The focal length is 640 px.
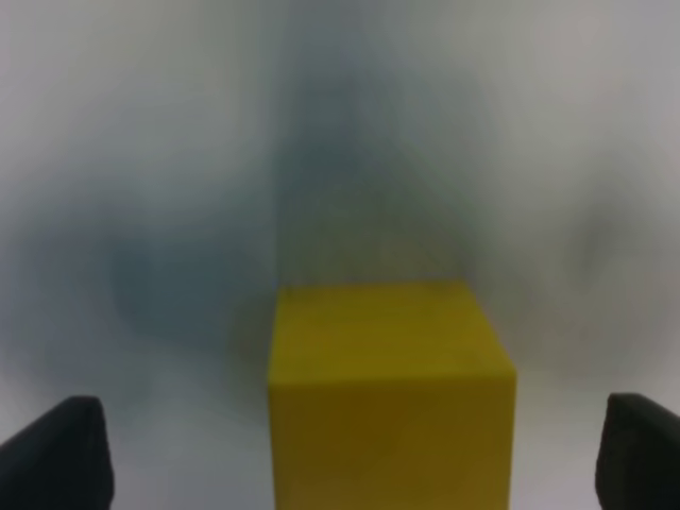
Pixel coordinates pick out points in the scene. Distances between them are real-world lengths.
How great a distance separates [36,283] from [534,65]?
0.114 meters

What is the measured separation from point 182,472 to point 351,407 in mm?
73

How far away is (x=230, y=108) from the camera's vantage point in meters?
0.131

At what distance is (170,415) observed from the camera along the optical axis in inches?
6.02

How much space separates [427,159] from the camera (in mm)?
135

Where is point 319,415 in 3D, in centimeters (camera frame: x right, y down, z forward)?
(-0.4, 2.5, 10.5)

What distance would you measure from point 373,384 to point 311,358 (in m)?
0.013

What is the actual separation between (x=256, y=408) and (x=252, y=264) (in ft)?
0.119

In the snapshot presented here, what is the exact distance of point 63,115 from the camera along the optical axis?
0.130m

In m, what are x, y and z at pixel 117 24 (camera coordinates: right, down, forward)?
(-0.044, -0.045, 0.125)

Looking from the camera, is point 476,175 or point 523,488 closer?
point 476,175

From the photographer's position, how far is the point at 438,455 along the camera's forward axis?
0.107 m

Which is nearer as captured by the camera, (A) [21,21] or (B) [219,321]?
(A) [21,21]

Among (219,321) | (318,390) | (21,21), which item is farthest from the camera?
(219,321)

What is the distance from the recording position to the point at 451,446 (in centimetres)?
10.7

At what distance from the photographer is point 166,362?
149mm

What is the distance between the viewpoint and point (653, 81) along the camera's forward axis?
132mm
